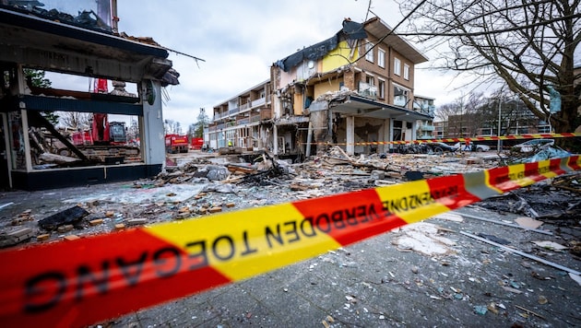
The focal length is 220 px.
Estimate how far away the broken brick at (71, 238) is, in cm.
319.4
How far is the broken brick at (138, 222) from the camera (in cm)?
377.3
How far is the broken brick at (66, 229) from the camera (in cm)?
351.7
